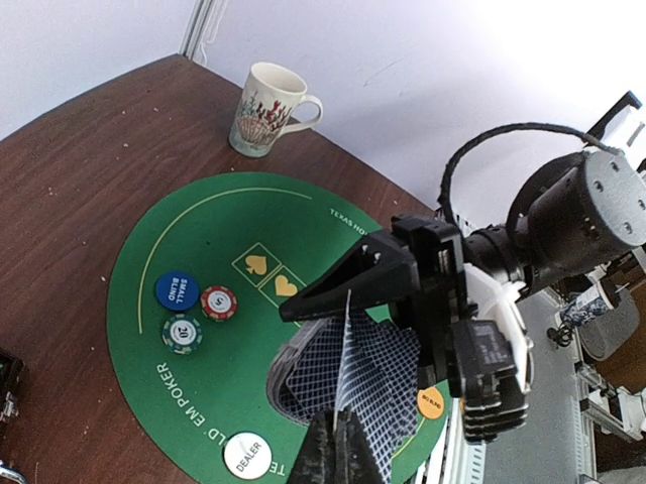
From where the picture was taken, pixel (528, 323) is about 27 inches away.
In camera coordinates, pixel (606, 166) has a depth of 6 inches.
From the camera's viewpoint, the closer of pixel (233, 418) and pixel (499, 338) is pixel (499, 338).
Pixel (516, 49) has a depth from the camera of 20 inches.
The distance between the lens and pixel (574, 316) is 28 inches.
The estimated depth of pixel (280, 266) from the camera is 17 inches.
